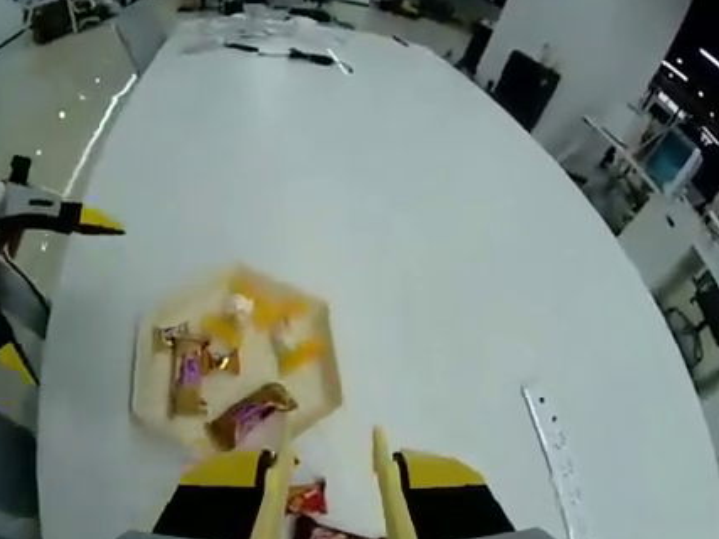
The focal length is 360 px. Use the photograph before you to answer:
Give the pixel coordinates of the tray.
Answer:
(327, 373)

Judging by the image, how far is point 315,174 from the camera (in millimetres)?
574

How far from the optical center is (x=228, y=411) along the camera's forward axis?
0.290 metres

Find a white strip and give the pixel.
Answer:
[554, 460]

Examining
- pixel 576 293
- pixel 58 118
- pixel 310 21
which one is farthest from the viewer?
pixel 58 118

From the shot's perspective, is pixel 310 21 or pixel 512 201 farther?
pixel 310 21

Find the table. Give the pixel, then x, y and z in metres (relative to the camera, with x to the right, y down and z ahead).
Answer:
(357, 172), at (-0.002, -0.169, 0.607)

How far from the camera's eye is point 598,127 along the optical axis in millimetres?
1888

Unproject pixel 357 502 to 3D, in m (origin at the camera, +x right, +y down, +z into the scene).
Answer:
(0.002, 0.219, 0.284)

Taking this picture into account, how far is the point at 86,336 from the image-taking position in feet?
0.997

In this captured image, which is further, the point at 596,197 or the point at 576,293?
the point at 596,197

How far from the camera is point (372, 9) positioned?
16.199ft

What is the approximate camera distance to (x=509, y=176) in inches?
30.86

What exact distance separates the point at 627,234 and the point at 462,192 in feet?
6.055

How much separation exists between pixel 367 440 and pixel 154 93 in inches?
32.57

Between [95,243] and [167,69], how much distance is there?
0.656 metres

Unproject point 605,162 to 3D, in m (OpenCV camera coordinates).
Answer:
(2.086, -0.941, 2.393)

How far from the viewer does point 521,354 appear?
1.482ft

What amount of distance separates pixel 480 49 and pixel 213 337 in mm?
3525

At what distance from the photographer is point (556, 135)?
2.313 meters
